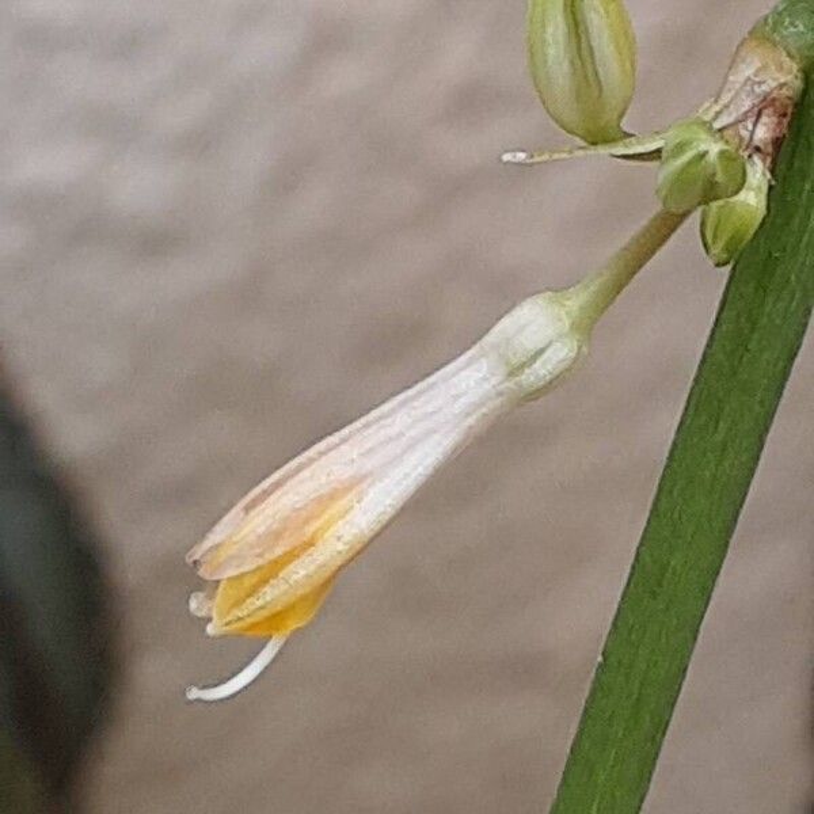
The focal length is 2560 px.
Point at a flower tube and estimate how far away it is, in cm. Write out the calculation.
Location: (387, 466)
Endpoints: (187, 689), (680, 217)
Span in pixels = √((680 − 187)² + (689 − 217)²) = 683 px
Real span ≈ 3.2 cm
Depth = focal length × real span ÷ span in pixels = 2560 × 3.2 ÷ 683 = 12.0 cm
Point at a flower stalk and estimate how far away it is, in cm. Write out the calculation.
Location: (700, 489)
Endpoints: (598, 807), (809, 7)
Span in pixels = √((809 − 598)² + (807 − 7)²) = 827 px
Real span ≈ 3.8 cm
Depth = focal length × real span ÷ span in pixels = 2560 × 3.8 ÷ 827 = 11.8 cm
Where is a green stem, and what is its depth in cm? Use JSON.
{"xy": [619, 270], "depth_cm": 11.9}
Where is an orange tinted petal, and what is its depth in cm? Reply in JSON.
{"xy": [277, 535], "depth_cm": 12.1}
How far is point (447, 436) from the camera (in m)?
0.12
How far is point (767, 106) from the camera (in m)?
0.11
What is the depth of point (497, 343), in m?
0.12
